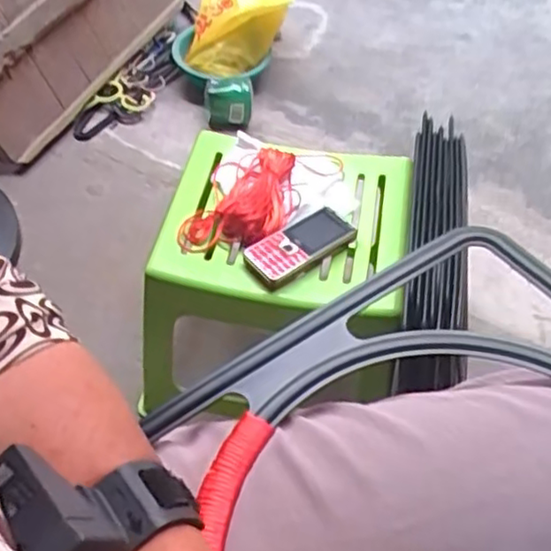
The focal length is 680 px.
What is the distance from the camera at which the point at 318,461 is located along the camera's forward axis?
0.34 meters

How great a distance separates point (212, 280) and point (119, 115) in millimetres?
804

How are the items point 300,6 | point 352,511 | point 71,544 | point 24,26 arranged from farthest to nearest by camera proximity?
point 300,6
point 24,26
point 352,511
point 71,544

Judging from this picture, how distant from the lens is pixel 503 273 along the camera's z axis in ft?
3.68

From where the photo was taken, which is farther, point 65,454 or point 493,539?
point 493,539

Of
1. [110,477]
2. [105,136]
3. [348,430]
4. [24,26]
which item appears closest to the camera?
[110,477]

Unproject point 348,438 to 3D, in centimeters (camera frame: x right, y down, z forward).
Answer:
(3.8, 8.5, 35.8)

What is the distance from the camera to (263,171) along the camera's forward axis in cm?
83.8

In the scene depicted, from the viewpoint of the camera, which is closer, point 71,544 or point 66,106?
point 71,544

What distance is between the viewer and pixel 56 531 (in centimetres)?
23.4

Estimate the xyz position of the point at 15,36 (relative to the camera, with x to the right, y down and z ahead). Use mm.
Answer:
(-471, -433, 1207)

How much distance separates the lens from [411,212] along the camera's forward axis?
903mm

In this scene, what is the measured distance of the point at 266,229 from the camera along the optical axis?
77.8cm

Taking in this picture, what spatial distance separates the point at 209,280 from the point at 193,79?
88.8cm

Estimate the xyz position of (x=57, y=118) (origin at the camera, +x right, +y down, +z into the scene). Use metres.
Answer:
(-0.427, -0.306, 1.308)

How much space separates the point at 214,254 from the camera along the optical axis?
76.1 cm

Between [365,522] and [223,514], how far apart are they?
0.225ft

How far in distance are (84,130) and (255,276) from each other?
2.666 feet

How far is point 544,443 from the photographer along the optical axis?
0.34 metres

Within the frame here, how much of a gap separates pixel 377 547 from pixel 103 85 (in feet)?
4.26

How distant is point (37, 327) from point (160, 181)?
97.0 cm

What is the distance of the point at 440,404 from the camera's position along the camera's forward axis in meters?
0.37

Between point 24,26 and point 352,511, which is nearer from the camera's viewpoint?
point 352,511
